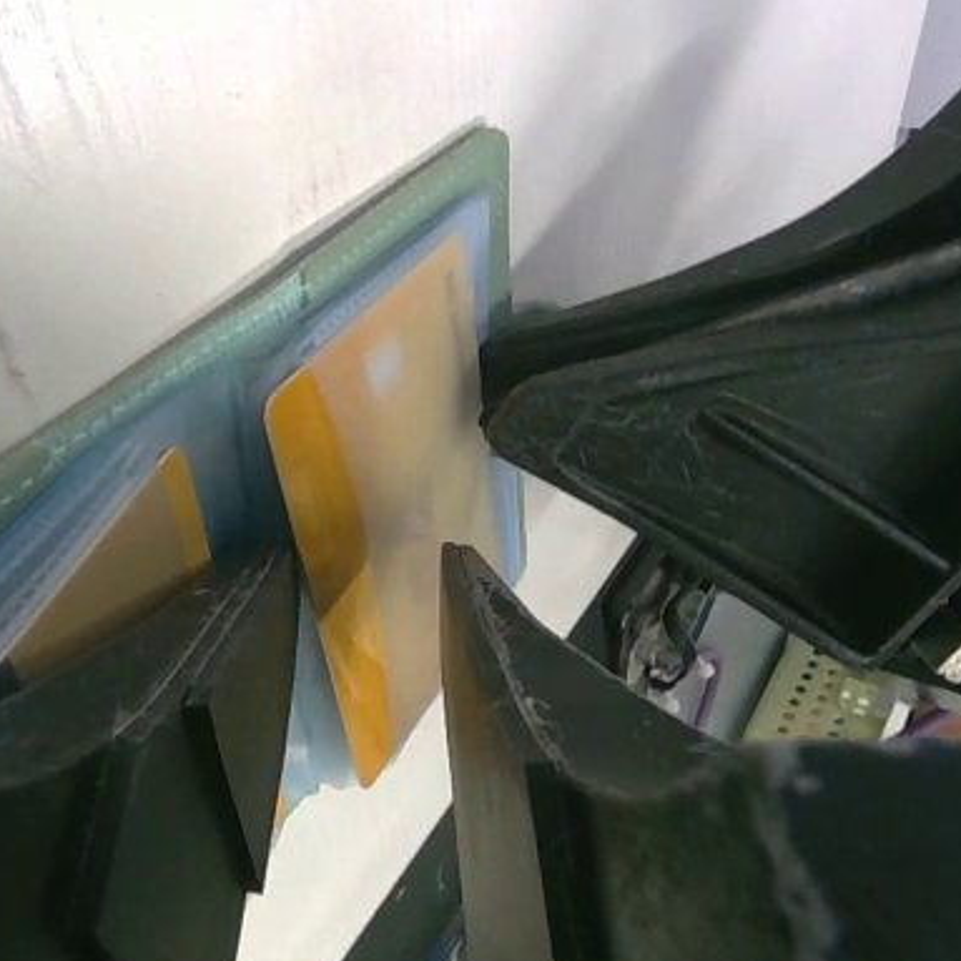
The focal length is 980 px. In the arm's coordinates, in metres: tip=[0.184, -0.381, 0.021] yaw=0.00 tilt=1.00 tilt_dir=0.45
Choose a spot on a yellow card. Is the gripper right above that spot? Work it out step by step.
Yellow card: pixel (380, 450)
Going straight down, the gripper lands at: (347, 539)
Error right in the image: about 0.011 m
Error up in the image: about 0.010 m
Image right, in the arm's axes = (cos(yaw), sin(yaw)) = (cos(0.00), sin(0.00)) = (1.000, 0.000)
Image up, in the arm's axes = (-sin(yaw), cos(yaw)) = (0.000, 1.000)
Move = error right * image right + error up * image up = 0.011 * (1.000, 0.000) + 0.010 * (0.000, 1.000) = (0.011, 0.010) m
New position = tip + move = (0.184, -0.381) + (0.011, 0.010) = (0.195, -0.371) m
Length of the move = sqrt(0.011^2 + 0.010^2) = 0.015 m
Lined up (within 0.02 m)? 0.015 < 0.02, so yes
